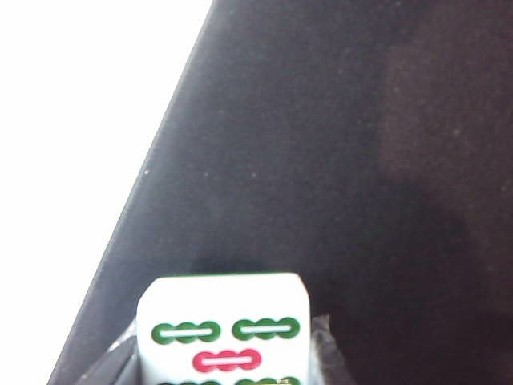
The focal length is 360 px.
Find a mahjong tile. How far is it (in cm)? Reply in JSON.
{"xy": [223, 334], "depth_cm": 9.0}
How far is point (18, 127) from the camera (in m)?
0.127
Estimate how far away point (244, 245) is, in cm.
11.3
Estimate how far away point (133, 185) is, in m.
0.119
